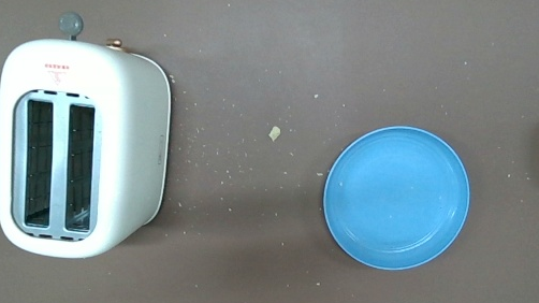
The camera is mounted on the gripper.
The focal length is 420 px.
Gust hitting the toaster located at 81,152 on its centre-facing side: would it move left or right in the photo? left
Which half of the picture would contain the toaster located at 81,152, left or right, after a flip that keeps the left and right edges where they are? left
